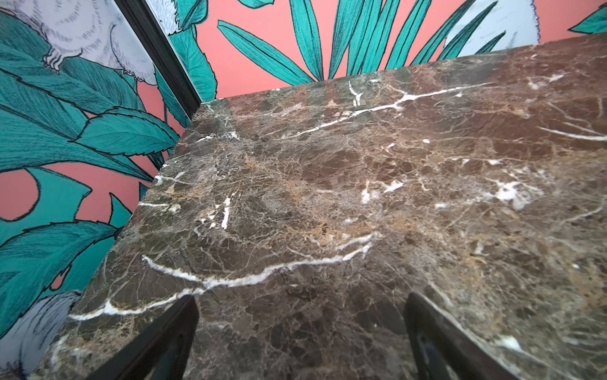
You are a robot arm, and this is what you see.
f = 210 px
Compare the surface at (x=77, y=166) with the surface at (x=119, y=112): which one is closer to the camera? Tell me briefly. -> The surface at (x=77, y=166) is closer to the camera.
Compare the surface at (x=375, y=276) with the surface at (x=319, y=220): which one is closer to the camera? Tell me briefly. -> The surface at (x=375, y=276) is closer to the camera.
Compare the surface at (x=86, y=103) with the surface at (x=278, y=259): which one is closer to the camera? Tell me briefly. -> The surface at (x=278, y=259) is closer to the camera.
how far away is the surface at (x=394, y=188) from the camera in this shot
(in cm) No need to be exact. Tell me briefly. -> Its depth is about 21 centimetres.
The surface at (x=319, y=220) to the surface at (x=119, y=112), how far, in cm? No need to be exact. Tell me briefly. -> That's roughly 33 centimetres.
